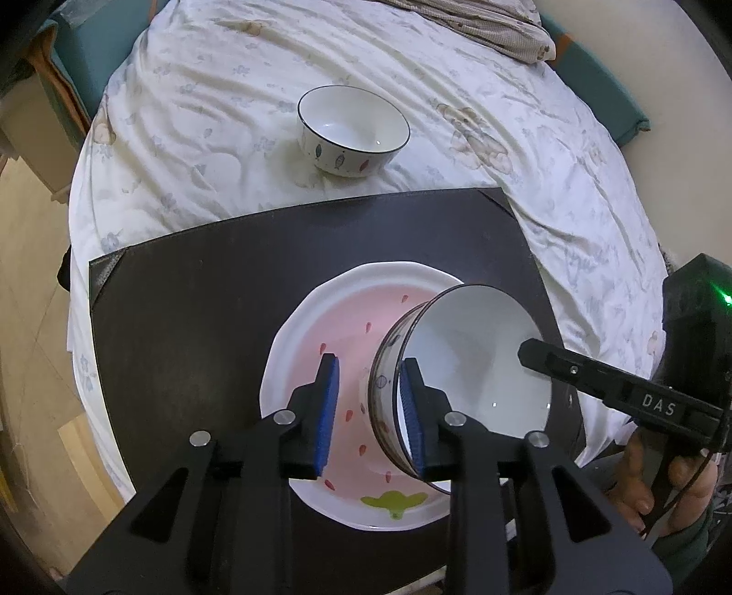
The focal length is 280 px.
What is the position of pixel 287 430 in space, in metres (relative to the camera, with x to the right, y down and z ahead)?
(-0.023, 0.039, 0.072)

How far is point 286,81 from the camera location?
280mm

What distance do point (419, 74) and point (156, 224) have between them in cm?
42.9

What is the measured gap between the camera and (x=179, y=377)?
17.3 cm

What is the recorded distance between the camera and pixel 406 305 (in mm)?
217

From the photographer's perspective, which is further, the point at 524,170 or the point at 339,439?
the point at 524,170

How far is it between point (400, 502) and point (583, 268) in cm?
38.3

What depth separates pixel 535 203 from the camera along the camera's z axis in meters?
0.337

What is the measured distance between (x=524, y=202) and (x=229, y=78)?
43.2 cm

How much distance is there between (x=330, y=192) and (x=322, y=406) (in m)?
0.218

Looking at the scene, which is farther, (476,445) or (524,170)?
(524,170)

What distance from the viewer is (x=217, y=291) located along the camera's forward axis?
7.90 inches

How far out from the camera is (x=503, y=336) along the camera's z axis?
14.8cm

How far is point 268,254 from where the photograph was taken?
22.2 centimetres

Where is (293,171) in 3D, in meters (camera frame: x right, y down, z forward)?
(-0.072, -0.119, 0.250)

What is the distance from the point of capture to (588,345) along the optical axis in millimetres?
304

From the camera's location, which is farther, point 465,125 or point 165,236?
point 465,125

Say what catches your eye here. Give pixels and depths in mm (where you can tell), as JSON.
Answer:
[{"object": "dark mat", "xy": [206, 292], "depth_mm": 197}, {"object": "wrinkled white cloth", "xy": [525, 150], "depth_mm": 356}, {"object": "white bowl", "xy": [476, 366], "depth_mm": 146}, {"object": "pink-centred white plate", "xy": [334, 338], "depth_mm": 195}, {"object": "folded blanket", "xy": [494, 28]}]
